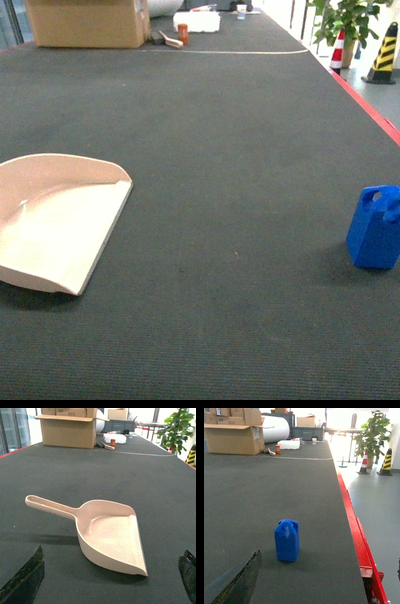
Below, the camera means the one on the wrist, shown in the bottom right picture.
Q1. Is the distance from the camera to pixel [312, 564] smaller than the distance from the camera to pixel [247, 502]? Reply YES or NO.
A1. YES

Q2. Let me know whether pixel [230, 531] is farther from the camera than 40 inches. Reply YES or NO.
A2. NO

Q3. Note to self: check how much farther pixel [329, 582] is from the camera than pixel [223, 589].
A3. 9.8 inches

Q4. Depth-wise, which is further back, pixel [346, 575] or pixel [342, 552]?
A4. pixel [342, 552]

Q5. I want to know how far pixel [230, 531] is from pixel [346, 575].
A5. 13.2 inches

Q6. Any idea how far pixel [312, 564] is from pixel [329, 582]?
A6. 2.2 inches

